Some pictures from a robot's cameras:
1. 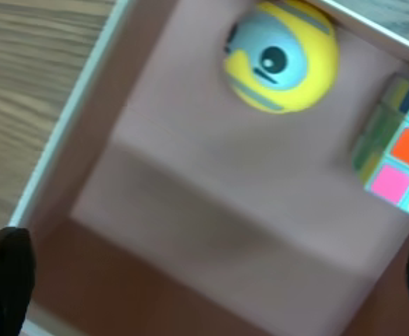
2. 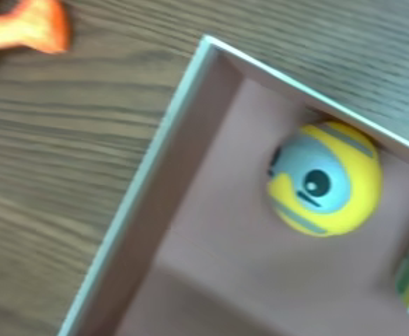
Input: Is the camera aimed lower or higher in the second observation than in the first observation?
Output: Higher.
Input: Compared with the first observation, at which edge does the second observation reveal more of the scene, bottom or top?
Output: Top.
